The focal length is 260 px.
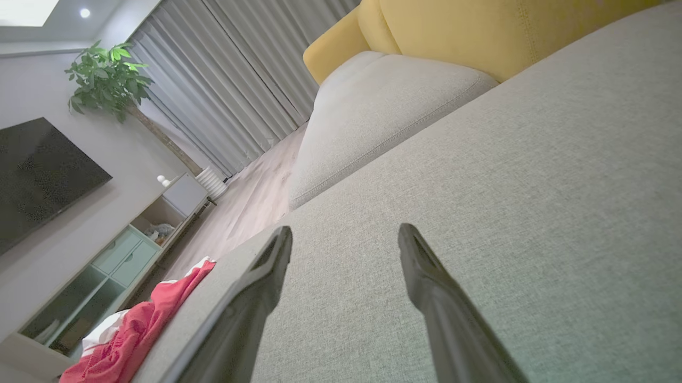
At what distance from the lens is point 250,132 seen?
373.4cm

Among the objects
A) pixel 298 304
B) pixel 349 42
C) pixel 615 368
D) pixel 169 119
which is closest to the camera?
pixel 615 368

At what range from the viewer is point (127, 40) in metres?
3.090

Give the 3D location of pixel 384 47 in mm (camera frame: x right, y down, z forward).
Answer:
(266, -1028, 1615)

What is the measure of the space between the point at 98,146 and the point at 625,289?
11.797 feet

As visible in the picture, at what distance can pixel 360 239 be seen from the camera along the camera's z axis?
27.2 cm

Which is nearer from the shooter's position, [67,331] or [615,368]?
[615,368]

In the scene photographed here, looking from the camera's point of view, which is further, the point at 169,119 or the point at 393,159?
the point at 169,119

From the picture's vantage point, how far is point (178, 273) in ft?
6.617

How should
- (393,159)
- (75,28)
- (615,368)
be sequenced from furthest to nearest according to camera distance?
(75,28)
(393,159)
(615,368)

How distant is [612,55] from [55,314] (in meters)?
2.744

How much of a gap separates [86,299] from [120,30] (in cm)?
319.5

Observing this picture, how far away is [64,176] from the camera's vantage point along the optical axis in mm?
2082

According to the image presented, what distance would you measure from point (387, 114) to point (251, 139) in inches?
140.26

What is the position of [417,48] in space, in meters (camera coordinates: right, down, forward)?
(0.303, -0.660, 1.037)

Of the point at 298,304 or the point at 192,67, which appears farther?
the point at 192,67

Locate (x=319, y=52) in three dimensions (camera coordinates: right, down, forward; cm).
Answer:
(-20.8, -155.4, 252.7)

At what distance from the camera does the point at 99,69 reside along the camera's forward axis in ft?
7.991

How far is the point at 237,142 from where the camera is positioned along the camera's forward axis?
3801 mm

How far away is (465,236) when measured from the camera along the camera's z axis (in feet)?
0.669

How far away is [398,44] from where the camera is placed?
134.2 centimetres

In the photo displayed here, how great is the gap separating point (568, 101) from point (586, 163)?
0.099 meters

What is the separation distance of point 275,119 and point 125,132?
5.679ft
